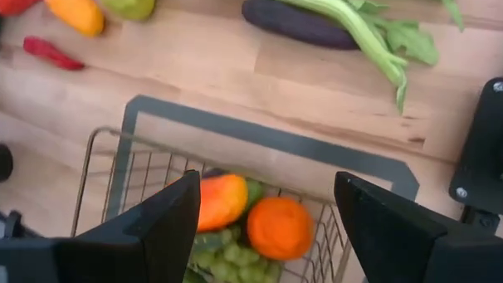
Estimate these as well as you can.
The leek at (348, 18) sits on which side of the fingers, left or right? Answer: right
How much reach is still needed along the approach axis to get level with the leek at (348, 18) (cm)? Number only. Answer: 21.9
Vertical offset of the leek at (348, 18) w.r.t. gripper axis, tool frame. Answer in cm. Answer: 7.3 up
